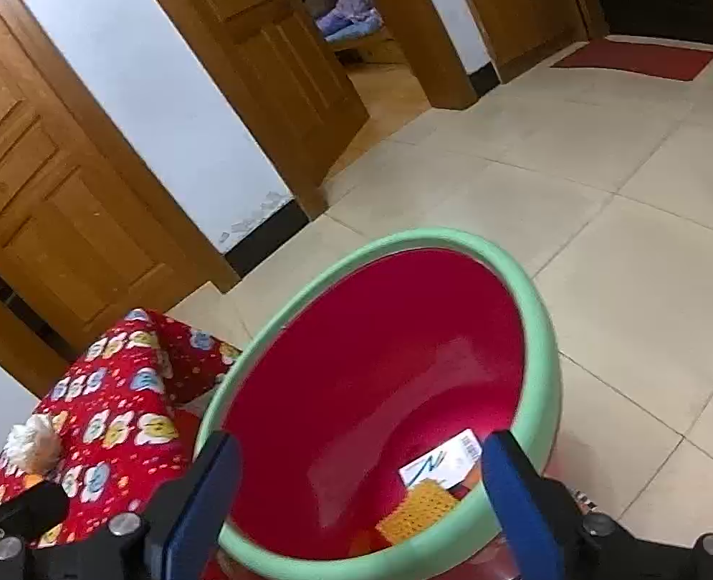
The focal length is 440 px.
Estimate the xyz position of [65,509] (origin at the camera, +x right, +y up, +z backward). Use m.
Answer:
(-0.119, -0.086, -0.133)

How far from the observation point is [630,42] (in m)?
1.69

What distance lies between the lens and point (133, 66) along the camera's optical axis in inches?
47.31

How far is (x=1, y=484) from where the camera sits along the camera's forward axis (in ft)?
1.21

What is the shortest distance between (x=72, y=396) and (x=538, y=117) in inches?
66.90

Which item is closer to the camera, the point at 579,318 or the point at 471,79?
the point at 579,318

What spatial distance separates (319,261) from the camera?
148.8 centimetres

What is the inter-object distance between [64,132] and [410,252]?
1.64 meters

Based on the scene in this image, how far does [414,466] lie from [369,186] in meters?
1.43

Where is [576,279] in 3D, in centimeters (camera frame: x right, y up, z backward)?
(49.0, 2.9, -89.6)

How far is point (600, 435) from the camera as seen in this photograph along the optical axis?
62.7 centimetres

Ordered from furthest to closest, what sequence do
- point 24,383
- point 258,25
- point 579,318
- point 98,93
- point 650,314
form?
point 258,25, point 24,383, point 98,93, point 579,318, point 650,314

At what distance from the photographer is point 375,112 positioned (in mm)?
2382

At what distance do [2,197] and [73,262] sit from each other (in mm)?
446

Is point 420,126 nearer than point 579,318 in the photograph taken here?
No

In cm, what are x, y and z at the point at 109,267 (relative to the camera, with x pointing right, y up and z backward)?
(-104.7, 11.2, -165.8)

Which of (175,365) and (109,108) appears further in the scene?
(109,108)

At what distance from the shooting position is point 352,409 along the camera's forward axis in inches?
15.97

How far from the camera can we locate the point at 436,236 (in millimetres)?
290

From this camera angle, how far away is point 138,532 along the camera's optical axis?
0.07 m

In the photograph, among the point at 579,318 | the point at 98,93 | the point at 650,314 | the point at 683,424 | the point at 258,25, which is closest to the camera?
the point at 683,424

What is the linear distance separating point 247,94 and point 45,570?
5.241 feet

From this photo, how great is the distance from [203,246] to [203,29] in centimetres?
80.1
